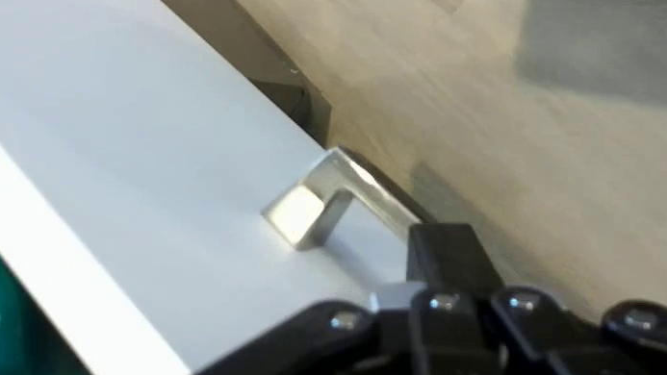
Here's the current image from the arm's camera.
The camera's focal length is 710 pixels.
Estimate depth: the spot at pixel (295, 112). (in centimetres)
Maybe 103.2 centimetres.
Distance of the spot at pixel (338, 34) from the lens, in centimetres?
I'd estimate 106.3 centimetres.
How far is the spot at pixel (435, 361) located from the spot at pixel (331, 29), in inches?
I get 39.4 inches.
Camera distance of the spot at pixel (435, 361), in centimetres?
That's 10.3 centimetres.
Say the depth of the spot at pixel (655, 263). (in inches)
34.6 inches or so.
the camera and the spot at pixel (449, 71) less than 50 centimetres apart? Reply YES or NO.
NO
